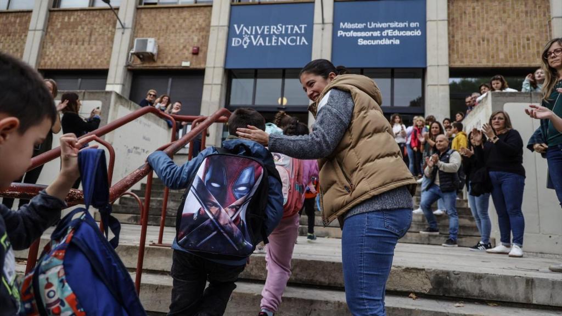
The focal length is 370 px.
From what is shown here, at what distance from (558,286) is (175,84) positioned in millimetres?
12404

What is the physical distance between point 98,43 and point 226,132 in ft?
18.8

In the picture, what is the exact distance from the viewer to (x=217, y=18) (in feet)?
42.0

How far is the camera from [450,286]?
2951 millimetres

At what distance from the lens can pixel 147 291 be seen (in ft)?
9.43

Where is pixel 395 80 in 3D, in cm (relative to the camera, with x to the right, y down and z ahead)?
(375, -253, 1201)

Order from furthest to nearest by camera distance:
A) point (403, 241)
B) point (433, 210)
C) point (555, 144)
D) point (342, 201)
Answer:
1. point (433, 210)
2. point (403, 241)
3. point (555, 144)
4. point (342, 201)

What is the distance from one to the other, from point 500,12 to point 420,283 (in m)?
11.3

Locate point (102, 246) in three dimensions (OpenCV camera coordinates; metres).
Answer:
(-0.56, 0.28, 1.16)

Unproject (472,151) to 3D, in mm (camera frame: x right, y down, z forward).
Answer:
(3108, -111, 5973)

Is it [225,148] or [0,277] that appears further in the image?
[225,148]

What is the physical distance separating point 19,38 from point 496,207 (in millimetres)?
16229

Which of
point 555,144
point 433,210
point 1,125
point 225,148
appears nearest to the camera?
point 1,125

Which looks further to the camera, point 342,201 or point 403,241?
point 403,241

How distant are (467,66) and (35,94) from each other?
12264 mm

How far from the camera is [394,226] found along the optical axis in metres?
1.71

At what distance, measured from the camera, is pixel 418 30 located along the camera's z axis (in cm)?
1159

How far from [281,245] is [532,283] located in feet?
6.54

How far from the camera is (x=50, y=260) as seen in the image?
110 cm

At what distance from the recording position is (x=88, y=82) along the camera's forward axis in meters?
13.5

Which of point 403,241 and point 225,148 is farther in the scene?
point 403,241

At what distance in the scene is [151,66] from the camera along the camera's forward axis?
12898 mm

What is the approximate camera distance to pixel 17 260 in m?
3.49
